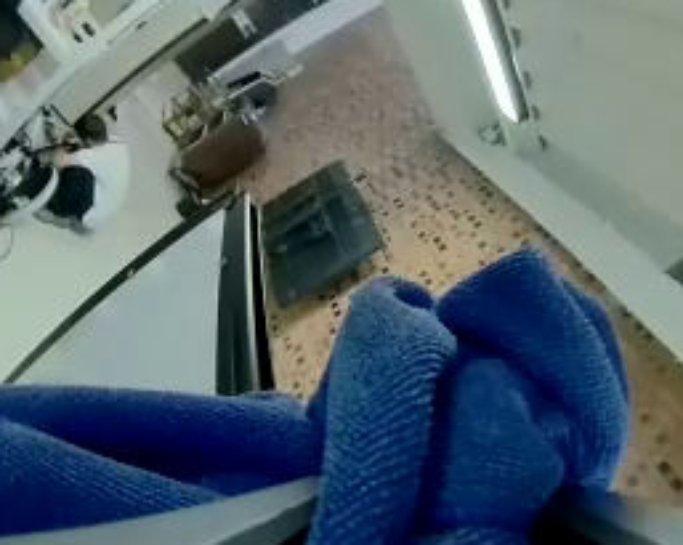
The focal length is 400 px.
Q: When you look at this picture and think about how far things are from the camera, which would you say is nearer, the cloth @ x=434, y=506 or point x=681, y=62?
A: The cloth @ x=434, y=506
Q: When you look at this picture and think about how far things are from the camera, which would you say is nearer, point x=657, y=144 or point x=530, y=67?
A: Point x=657, y=144
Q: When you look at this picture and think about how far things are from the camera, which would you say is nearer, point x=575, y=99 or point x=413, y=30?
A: Point x=575, y=99
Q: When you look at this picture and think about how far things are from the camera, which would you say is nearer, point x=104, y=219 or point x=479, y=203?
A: Point x=479, y=203
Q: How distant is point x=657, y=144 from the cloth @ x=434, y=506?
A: About 1.79 metres
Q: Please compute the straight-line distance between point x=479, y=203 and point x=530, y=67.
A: About 0.82 metres
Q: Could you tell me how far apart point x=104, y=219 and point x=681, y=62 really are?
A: About 3.12 metres
